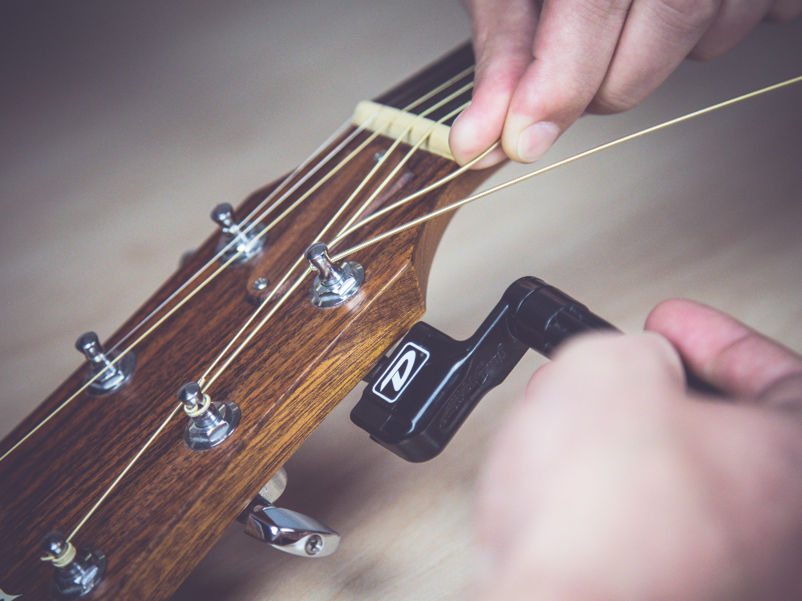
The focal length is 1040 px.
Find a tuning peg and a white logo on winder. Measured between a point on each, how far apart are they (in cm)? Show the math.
Tuning peg: at (286, 524), depth ≈ 23.5 cm
White logo on winder: at (400, 372), depth ≈ 24.5 cm
Offset in the image plane ≈ 4.3 cm
Depth offset = 24.5 - 23.5 = 1.0 cm
Total distance = √(offset in the image plane² + depth offset²) = √(4.3² + 1.0²) = 4.4 cm
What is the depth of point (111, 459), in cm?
24.8
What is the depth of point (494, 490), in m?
0.18
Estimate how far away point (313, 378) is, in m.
0.24
